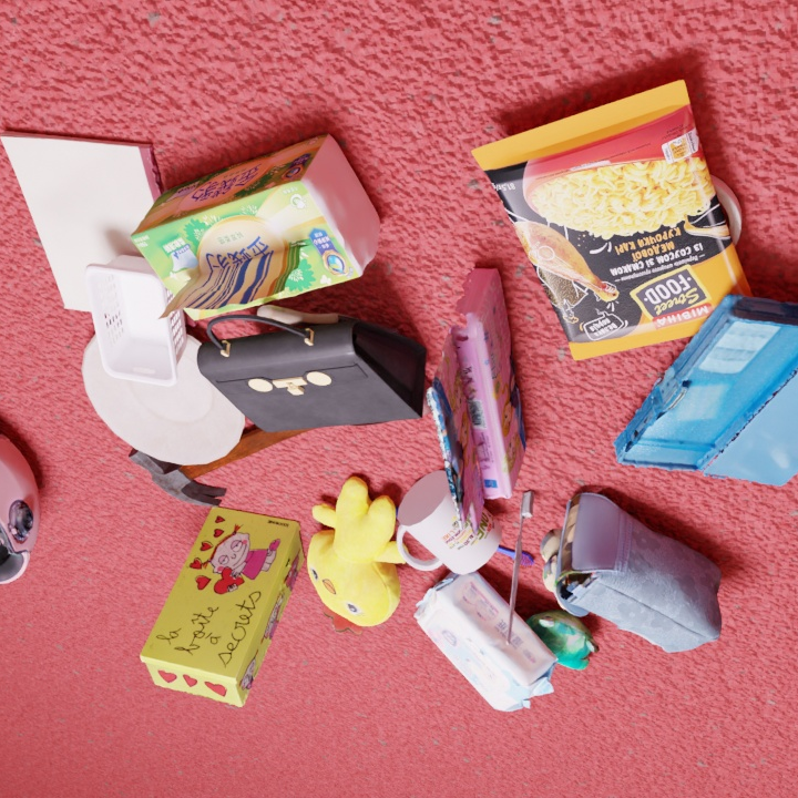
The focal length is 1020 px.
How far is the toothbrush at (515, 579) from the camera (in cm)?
102.8
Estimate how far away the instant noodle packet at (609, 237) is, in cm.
79.3
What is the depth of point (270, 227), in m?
0.802
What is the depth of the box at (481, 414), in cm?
91.3
